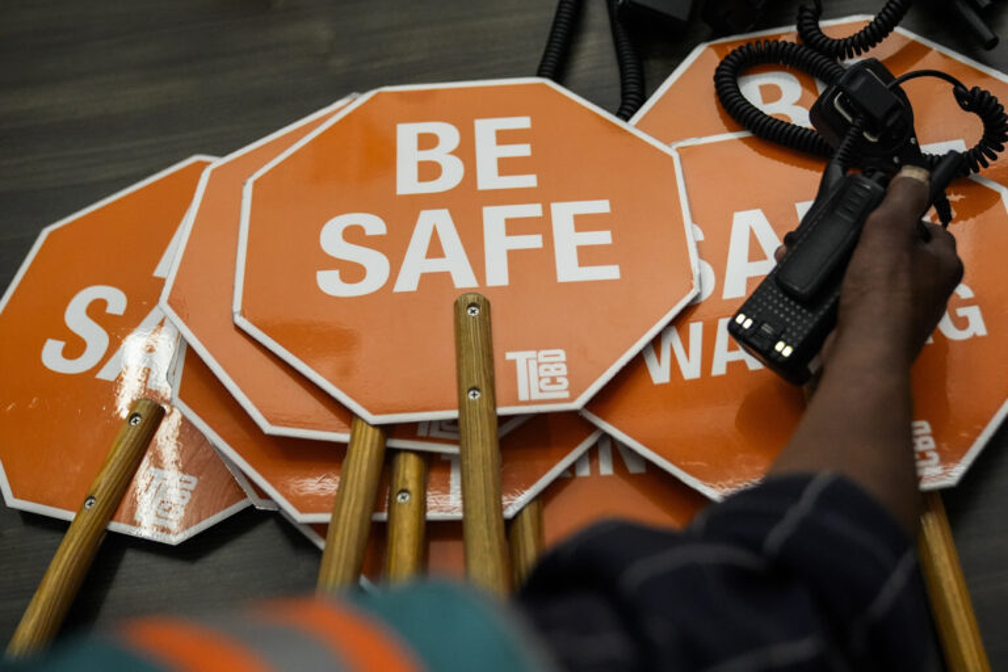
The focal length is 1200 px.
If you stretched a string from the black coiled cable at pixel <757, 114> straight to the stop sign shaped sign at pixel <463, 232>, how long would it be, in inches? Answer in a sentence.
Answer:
The Euclidean distance from the black coiled cable at pixel <757, 114> to the stop sign shaped sign at pixel <463, 232> measures 11.0 inches.
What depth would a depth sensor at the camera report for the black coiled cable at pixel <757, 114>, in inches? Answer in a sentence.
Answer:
In camera coordinates, the black coiled cable at pixel <757, 114> has a depth of 40.7 inches.
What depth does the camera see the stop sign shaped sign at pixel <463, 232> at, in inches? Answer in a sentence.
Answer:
The distance between the camera and the stop sign shaped sign at pixel <463, 232> comes out to 38.7 inches.
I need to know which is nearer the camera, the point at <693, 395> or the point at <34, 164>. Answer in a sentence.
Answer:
In this photo, of the point at <693, 395> and the point at <34, 164>, the one closer to the camera is the point at <693, 395>.
